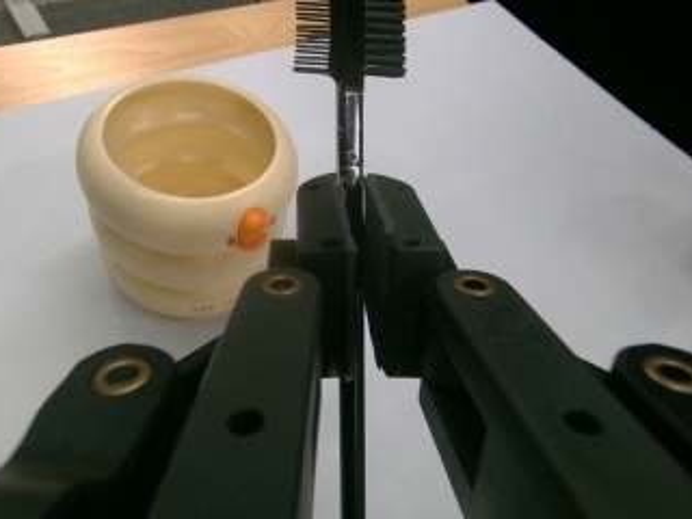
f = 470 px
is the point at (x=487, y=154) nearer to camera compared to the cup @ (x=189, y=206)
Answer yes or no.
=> no
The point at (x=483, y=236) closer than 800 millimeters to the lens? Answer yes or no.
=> yes
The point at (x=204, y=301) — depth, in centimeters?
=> 24.5 centimeters from the camera.
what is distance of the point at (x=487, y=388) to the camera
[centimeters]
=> 6.3 centimeters or so.
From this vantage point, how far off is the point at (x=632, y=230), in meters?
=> The camera is 0.425 meters from the point at (x=632, y=230).
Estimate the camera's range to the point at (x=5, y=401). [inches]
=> Roughly 8.6 inches.
